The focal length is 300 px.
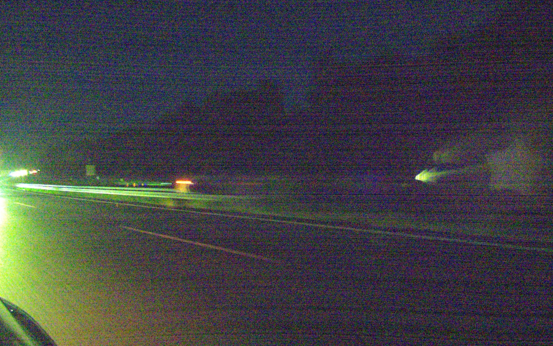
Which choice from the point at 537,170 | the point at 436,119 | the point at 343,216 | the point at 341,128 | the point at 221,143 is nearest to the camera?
the point at 343,216

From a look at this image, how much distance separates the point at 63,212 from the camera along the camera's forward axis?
48.2ft

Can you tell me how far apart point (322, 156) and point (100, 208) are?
27459 mm

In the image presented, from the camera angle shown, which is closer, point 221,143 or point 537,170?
point 537,170

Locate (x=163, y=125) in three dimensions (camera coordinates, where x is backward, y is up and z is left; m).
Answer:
(-63.41, 9.81, 23.93)

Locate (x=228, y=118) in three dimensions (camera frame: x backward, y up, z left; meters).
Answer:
(-48.62, 8.56, 7.81)

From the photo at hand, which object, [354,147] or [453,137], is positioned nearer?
[453,137]

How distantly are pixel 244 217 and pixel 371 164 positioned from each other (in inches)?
1045

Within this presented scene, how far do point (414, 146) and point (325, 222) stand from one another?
81.3ft

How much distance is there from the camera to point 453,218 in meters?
8.34

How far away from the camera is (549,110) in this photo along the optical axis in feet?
80.6

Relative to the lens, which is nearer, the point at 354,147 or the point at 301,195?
the point at 301,195

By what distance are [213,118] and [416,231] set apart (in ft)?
177

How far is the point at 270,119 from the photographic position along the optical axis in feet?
157

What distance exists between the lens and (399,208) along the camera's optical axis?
9.39 m

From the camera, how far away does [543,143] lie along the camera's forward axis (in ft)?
87.7

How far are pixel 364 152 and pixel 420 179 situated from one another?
6.66 meters

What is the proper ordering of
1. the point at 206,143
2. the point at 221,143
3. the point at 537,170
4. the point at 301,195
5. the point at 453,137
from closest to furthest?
the point at 301,195, the point at 537,170, the point at 453,137, the point at 221,143, the point at 206,143

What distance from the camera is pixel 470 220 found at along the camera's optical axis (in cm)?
807

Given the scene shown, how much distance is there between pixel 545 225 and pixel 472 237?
5.21 ft

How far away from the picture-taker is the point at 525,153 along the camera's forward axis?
26712 mm

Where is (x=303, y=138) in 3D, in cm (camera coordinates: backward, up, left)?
(-3971, 444, -348)

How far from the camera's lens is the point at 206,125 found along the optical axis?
53623mm
